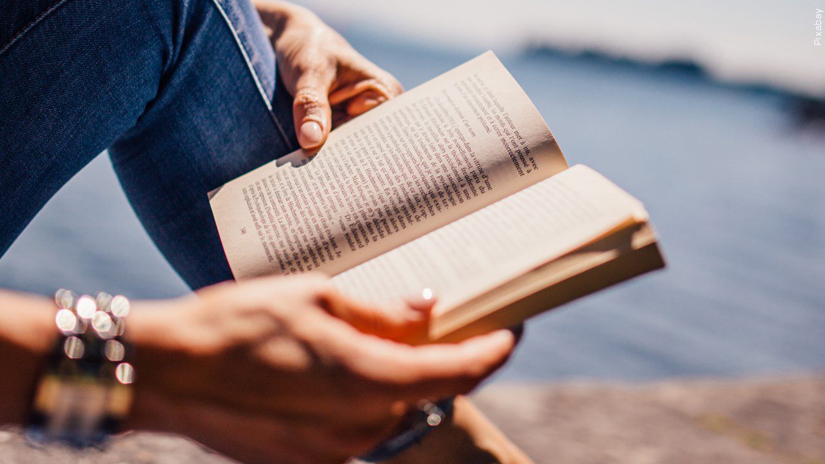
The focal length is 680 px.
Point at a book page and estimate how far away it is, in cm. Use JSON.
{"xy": [388, 176], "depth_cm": 35.9}
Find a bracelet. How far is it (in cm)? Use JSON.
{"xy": [85, 373], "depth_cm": 24.1}
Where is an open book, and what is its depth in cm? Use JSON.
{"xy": [441, 207], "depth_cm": 35.1}
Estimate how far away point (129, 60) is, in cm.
35.3
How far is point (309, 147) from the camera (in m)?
0.392
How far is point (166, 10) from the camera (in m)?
0.366
